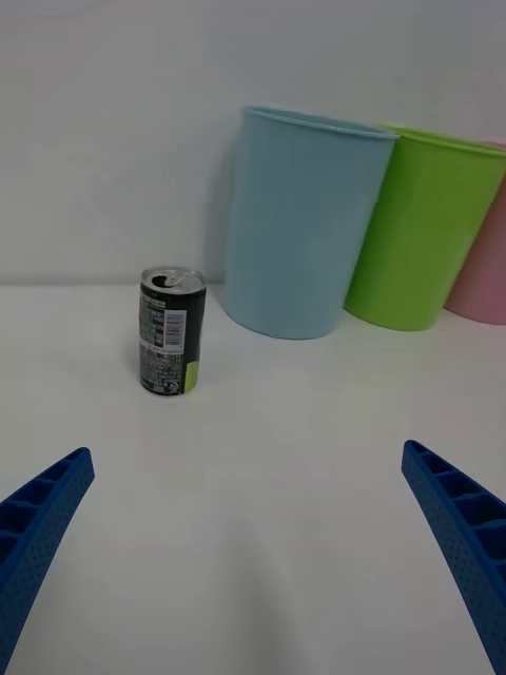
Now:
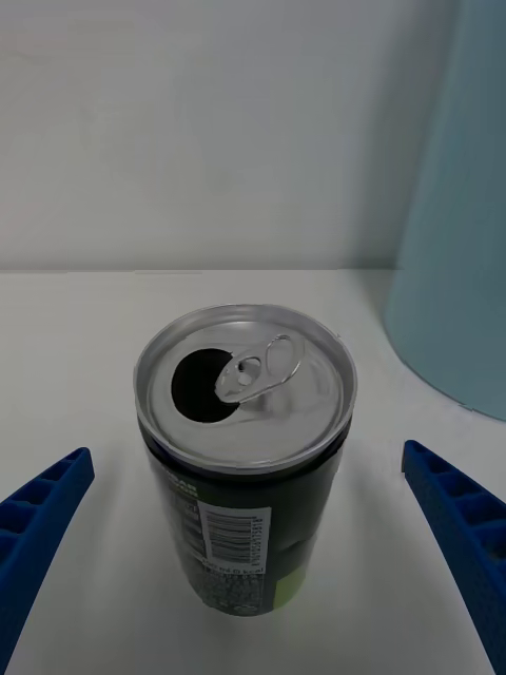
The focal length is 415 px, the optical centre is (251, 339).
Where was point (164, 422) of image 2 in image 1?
[153, 287]
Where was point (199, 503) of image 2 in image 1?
[165, 311]
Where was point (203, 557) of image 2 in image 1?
[161, 348]
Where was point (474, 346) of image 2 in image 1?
[260, 302]
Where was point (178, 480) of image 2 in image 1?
[159, 302]
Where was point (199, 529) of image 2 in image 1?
[162, 328]
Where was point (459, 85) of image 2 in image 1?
[239, 197]
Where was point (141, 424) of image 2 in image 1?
[146, 288]
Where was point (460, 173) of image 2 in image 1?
[243, 229]
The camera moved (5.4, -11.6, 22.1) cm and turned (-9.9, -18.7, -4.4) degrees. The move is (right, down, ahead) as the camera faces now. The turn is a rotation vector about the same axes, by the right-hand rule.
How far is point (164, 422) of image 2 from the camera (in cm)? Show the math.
Match in image 1: (153, 287)
Lens distortion: small
Without the rotation = (153, 287) rotated by (9.9, 18.7, 4.4) degrees = (297, 211)
Parallax in y = 211 - 422 = -211 px
Pixels from centre = 211 - 339 = -128 px
Depth = (focal length * move down - pixels from centre * move ahead) / parallax = (415 * (-11.6) - (-128) * 22.1) / (-211) = (-4814 - (-2828.8)) / (-211) = -1985.2 / (-211) = 9.4 cm
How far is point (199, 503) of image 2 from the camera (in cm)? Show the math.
Match in image 1: (165, 311)
Lens distortion: small
Without the rotation = (165, 311) rotated by (9.9, 18.7, 4.4) degrees = (307, 236)
Parallax in y = 236 - 503 = -267 px
Pixels from centre = 236 - 339 = -103 px
Depth = (focal length * move down - pixels from centre * move ahead) / parallax = (415 * (-11.6) - (-103) * 22.1) / (-267) = (-4814 - (-2276.3)) / (-267) = -2537.7 / (-267) = 9.5 cm
